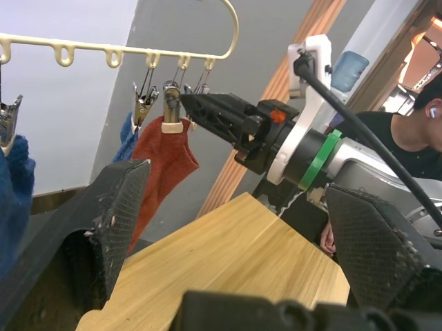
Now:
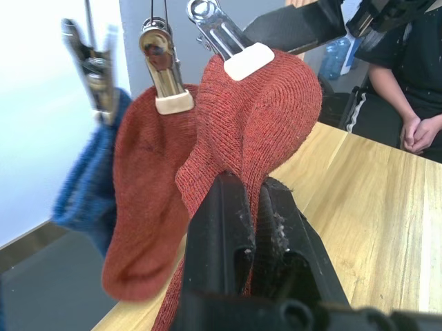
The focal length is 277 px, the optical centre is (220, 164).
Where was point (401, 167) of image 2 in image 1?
[309, 260]
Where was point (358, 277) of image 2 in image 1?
out of view
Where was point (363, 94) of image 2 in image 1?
hidden
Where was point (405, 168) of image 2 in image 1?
[311, 261]
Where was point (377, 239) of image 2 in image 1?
hidden
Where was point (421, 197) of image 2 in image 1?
[315, 289]
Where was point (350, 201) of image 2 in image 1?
[260, 276]
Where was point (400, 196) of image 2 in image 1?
[300, 283]
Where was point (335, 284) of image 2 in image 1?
on the gripper
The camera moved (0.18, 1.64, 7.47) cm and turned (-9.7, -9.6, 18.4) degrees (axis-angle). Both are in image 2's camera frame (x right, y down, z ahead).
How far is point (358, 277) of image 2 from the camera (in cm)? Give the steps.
In image 1: out of view, so can't triangulate
Estimated depth ≈ 30.4 cm
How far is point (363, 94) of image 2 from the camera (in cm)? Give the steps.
In image 1: hidden, so can't triangulate
Estimated depth ≈ 97.1 cm
